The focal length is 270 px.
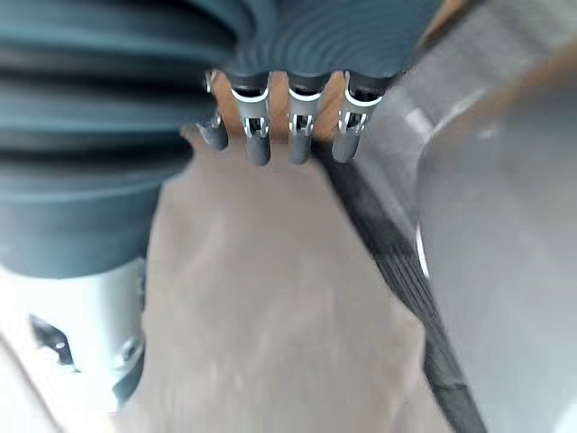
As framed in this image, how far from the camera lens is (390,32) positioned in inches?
2.52

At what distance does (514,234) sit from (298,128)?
0.339 ft

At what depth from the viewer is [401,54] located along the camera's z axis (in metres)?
0.072

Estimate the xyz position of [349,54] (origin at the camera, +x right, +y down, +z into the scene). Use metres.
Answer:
(0.017, -0.044, 0.070)

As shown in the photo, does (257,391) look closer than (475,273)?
No

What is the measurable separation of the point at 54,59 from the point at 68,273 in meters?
0.043

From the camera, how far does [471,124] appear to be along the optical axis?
4.89 inches

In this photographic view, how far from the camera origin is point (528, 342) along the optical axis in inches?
3.63

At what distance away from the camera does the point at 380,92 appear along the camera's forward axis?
102 millimetres

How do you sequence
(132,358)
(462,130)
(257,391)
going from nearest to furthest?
(132,358), (462,130), (257,391)

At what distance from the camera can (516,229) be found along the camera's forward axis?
0.099m

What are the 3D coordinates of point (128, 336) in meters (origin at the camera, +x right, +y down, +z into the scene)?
(-0.043, 0.031, 0.077)

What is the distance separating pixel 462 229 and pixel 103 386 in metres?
0.143

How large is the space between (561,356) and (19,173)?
0.480 feet

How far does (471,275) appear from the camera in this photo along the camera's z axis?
0.112 meters

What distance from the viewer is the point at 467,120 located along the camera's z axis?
0.416 ft

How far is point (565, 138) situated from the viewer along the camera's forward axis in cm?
9.0

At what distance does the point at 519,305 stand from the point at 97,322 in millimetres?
133

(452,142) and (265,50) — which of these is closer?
(265,50)

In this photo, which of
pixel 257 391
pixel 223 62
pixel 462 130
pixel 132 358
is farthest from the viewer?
pixel 257 391

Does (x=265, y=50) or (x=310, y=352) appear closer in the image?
(x=265, y=50)

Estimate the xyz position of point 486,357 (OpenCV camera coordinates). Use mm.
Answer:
(81, 52, 108)

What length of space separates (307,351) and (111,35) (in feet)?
1.240
